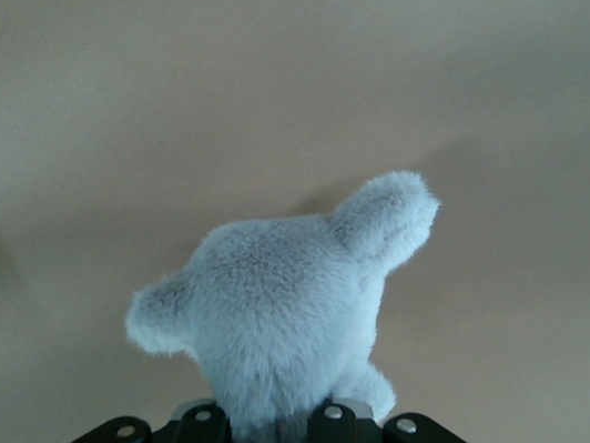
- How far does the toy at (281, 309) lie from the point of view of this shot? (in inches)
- Its depth is about 4.8 in.
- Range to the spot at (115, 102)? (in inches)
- Maybe 9.0 in.
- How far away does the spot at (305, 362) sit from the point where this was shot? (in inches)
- It's roughly 4.7 in from the lens.
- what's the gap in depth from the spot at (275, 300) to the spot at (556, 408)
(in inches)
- by 5.9 in
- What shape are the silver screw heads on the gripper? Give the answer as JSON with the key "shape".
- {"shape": "round"}
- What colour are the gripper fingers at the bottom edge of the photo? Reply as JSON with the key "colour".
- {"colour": "black"}
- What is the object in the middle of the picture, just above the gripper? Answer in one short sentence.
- It is a fuzzy plush toy.
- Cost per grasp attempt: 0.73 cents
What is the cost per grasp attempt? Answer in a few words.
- 0.73 cents
